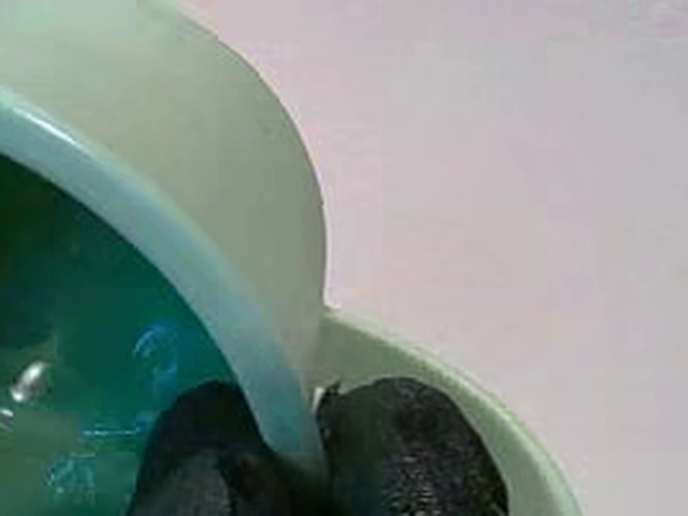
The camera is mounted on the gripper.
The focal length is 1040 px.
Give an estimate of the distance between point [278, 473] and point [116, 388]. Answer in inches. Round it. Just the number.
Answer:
3
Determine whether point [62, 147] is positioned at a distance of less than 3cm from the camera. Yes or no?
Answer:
No
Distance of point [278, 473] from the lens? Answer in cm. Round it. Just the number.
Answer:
8
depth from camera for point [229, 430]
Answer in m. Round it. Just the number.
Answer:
0.08
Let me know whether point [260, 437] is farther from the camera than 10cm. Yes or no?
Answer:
No
